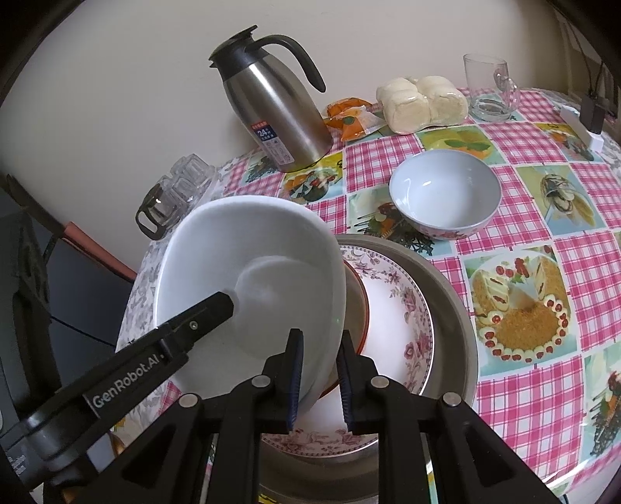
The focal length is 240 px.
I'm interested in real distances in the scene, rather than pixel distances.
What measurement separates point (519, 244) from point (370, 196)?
19.5 centimetres

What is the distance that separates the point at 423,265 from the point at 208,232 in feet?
0.506

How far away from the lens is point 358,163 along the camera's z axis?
0.340m

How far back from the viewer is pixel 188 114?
47.2cm

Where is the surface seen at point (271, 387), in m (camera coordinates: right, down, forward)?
(-0.015, 0.039, 0.073)

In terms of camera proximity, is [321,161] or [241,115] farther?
[321,161]

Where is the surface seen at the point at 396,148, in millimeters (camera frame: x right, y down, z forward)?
(126, -194, 318)

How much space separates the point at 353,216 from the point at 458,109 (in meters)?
0.262

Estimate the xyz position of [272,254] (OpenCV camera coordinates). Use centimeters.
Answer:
(-2.7, -1.2, 15.2)

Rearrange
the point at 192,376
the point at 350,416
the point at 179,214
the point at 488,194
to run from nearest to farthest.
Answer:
the point at 350,416, the point at 192,376, the point at 488,194, the point at 179,214

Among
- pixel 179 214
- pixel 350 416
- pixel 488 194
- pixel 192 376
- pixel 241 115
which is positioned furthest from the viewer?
pixel 179 214

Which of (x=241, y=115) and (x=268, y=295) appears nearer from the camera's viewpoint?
(x=268, y=295)

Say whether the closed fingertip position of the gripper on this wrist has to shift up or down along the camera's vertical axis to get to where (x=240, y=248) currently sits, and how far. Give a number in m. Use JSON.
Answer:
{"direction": "up", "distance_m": 0.052}

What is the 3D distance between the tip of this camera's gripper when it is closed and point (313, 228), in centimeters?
6.1

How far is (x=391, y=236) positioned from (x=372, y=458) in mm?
221

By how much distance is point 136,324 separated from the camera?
0.442 m

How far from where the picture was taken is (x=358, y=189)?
312 millimetres

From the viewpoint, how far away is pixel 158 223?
0.542 metres

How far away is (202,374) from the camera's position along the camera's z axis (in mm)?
120

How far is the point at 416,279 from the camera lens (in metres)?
0.178

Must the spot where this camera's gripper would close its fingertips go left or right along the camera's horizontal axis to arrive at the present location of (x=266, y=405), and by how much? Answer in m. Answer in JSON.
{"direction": "left", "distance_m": 0.017}

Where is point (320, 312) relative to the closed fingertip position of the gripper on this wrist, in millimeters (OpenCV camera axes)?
(2, -14, 10)

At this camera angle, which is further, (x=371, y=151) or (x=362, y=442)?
(x=371, y=151)

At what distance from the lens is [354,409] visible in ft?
0.223

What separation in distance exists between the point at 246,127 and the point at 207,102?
266 millimetres

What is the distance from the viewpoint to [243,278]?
162 millimetres

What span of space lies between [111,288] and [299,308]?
5.057 ft
